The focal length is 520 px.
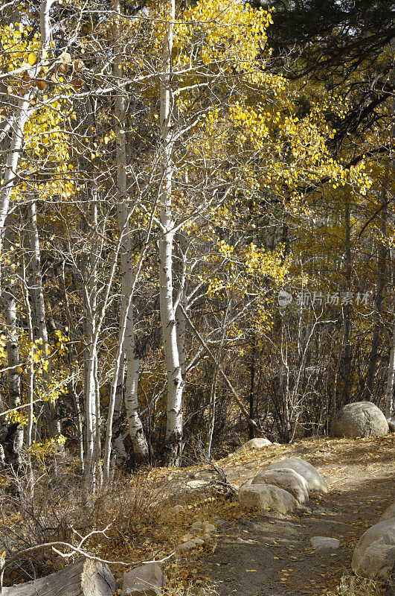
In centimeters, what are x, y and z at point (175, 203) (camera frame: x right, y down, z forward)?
(-33, -142, 782)

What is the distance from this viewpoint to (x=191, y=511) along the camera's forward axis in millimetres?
5273

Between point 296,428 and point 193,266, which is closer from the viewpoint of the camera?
point 193,266

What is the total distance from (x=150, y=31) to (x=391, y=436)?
766 cm

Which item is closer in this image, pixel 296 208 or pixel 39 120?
pixel 39 120

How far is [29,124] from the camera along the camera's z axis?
17.2 ft

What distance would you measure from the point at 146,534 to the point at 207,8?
7070 mm

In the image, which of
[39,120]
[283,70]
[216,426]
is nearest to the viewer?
[39,120]

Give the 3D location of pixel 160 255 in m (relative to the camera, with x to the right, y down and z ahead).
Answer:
(-0.59, -0.68, 8.20)

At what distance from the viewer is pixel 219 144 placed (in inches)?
328

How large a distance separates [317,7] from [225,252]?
3896 millimetres

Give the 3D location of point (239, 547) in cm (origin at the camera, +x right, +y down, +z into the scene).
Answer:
(36, 213, 443)

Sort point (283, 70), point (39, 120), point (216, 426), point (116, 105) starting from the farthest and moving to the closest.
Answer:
point (216, 426), point (283, 70), point (116, 105), point (39, 120)

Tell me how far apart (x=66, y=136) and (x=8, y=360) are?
4864 mm

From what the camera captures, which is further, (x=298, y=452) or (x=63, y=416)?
(x=63, y=416)

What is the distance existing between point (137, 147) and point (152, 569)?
945cm

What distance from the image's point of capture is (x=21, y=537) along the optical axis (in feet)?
13.4

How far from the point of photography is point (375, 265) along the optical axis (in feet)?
42.1

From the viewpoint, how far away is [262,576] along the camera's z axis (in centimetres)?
405

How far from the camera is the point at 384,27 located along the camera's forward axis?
8.52m

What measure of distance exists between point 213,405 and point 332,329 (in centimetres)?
648

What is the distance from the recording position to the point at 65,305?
938cm

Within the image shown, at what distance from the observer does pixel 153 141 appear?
10.8m
